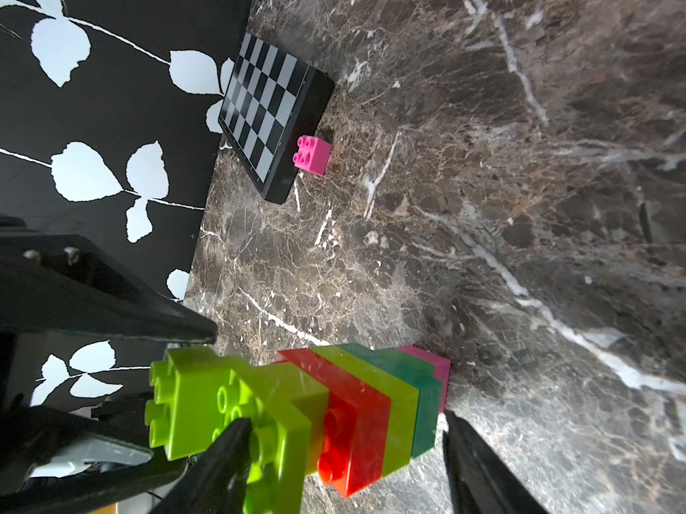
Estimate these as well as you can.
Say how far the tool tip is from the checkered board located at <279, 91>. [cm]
35.5 centimeters
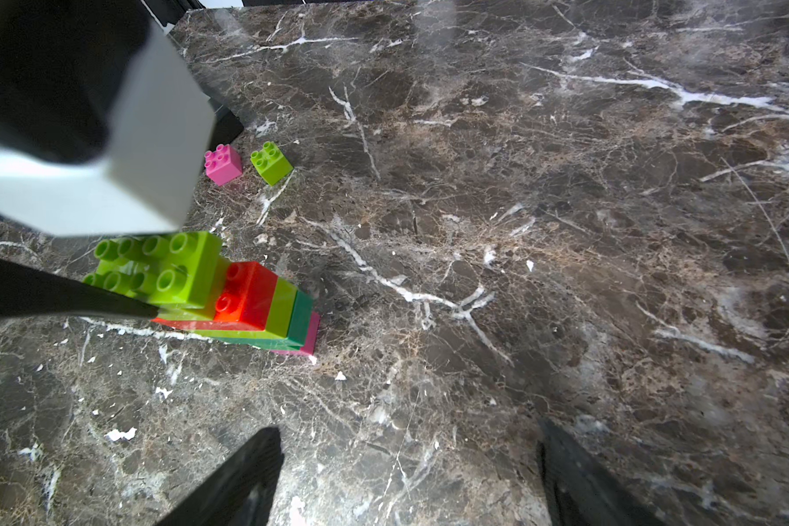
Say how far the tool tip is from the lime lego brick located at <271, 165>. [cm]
30.3 centimeters
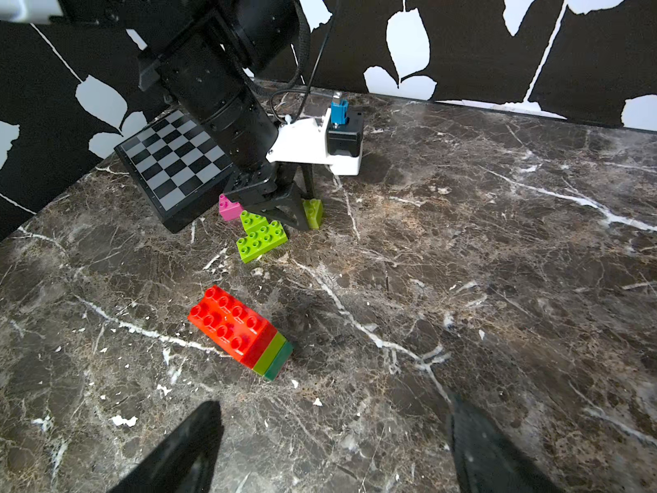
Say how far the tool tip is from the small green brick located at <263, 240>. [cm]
28.4 centimeters
